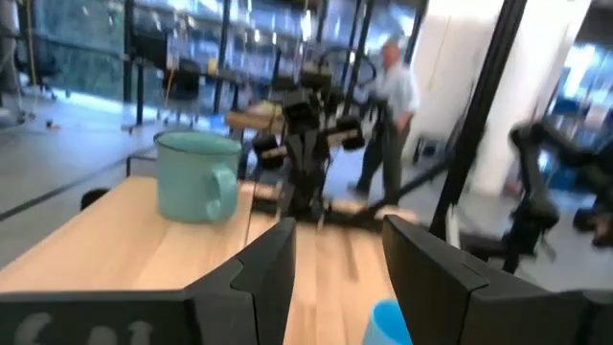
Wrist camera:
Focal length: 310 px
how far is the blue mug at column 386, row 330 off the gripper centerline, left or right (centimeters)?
right by 9.0

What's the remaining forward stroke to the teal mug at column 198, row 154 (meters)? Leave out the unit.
0.255

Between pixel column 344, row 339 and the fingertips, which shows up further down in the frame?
pixel column 344, row 339

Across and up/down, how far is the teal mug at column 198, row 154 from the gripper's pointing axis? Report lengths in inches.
left by 5.6, then down by 1.8

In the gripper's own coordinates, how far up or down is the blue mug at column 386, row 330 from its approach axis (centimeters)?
down by 27.2

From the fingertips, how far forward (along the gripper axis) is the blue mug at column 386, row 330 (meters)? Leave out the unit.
0.213

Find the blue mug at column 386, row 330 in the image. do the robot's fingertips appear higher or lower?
higher

